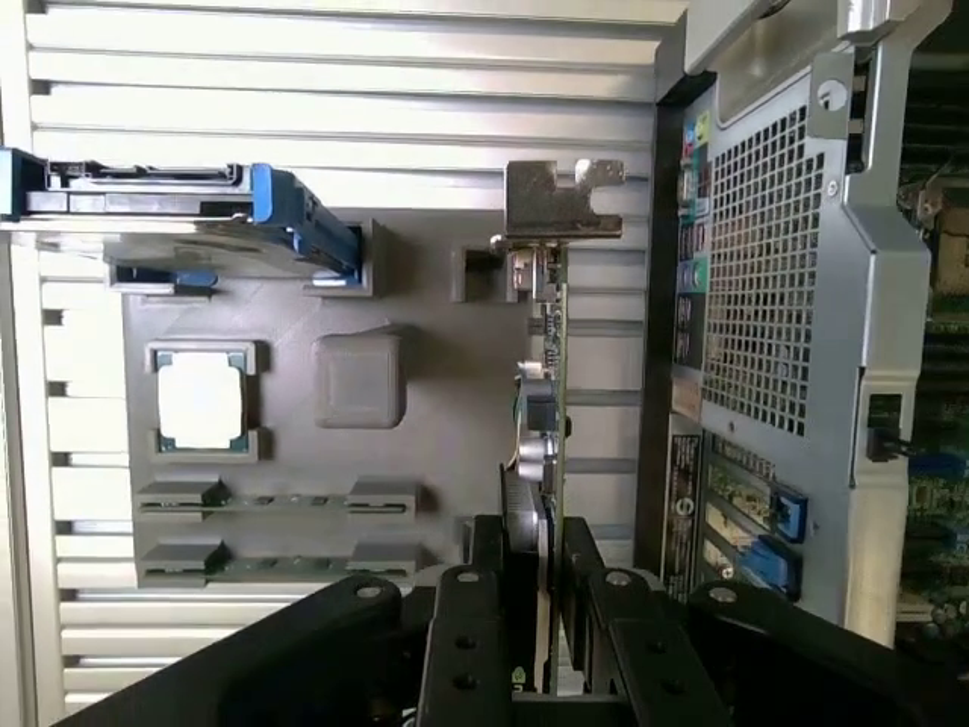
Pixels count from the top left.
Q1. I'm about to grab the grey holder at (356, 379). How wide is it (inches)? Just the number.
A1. 1.0

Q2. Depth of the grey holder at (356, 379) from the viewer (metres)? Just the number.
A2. 0.185

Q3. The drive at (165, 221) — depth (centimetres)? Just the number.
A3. 17.0

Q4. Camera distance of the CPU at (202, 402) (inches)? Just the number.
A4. 12.2

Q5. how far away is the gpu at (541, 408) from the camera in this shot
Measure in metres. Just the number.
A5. 0.150

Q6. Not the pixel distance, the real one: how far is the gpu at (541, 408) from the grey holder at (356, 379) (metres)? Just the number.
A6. 0.065

